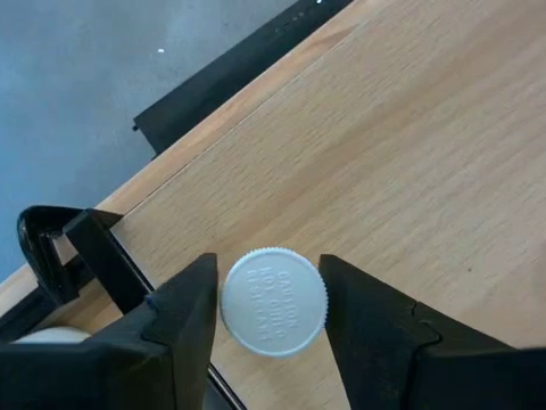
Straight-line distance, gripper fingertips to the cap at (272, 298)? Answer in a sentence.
From the end effector fingertips to the cap at (272, 298) it is 2.1 centimeters.

